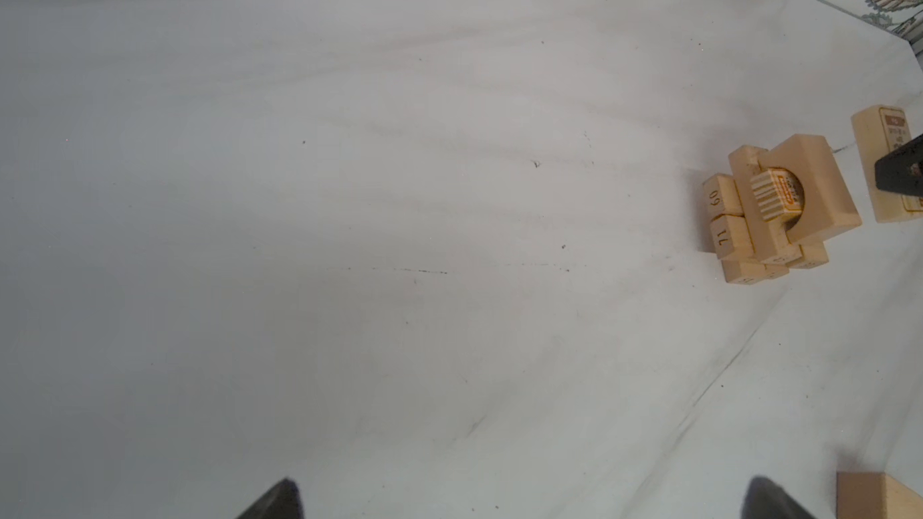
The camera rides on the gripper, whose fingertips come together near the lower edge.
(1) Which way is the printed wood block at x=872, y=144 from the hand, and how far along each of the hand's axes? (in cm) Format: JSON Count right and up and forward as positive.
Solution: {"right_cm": 19.5, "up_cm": 2.4, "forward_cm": 18.3}
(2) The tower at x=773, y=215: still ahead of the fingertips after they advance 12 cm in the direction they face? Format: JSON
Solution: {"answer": true}
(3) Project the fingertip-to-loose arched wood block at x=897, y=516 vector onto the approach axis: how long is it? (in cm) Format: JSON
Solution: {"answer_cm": 10.5}
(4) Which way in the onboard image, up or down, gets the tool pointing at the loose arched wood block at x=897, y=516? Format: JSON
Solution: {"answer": "down"}
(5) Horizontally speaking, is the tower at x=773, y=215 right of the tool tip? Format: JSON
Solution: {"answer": true}
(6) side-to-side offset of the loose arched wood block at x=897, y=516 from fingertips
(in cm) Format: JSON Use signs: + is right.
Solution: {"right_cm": 21.9}
